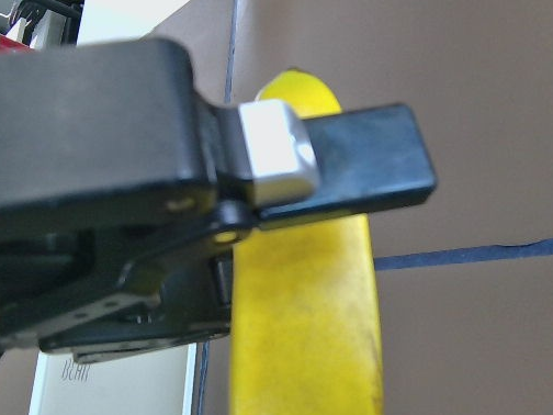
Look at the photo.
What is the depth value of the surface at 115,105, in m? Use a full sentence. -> Measured from the camera, the surface at 115,105 is 0.075 m away.
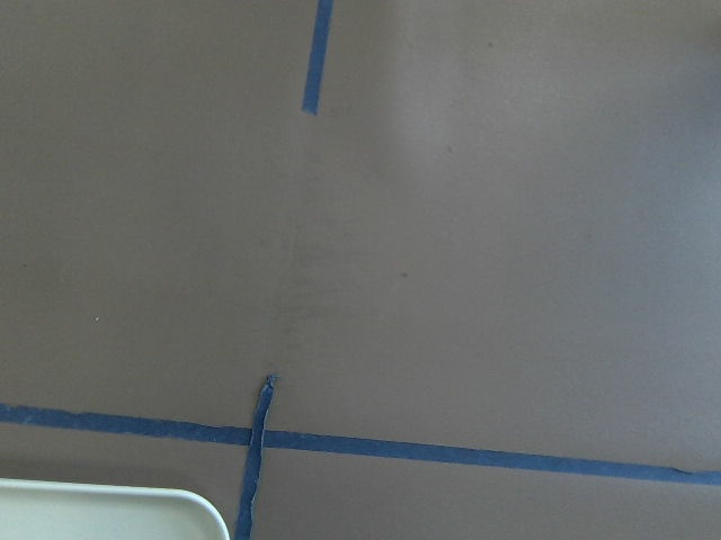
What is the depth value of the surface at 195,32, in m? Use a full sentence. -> Measured from the camera, the surface at 195,32 is 0.332 m away.
